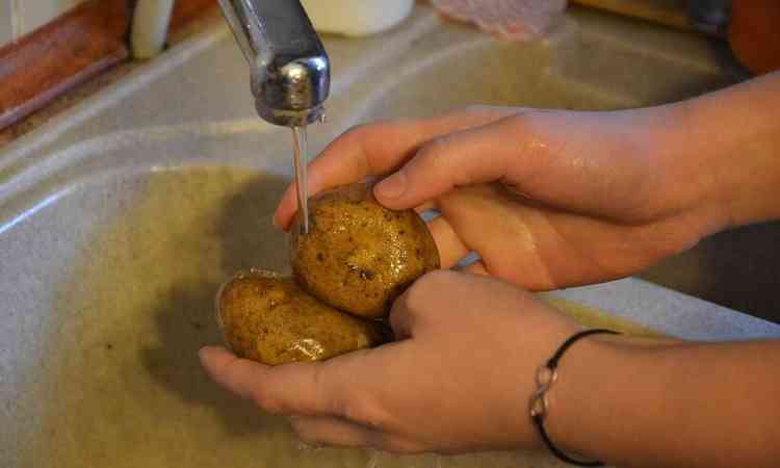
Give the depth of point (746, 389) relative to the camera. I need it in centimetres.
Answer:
That's 49.1 cm.
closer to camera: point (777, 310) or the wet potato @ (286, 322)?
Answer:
the wet potato @ (286, 322)
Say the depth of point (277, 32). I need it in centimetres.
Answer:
Its depth is about 49.6 cm.
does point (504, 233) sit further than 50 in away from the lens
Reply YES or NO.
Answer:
NO
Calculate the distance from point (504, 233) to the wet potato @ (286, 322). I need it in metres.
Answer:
Somewhere around 0.127 m.
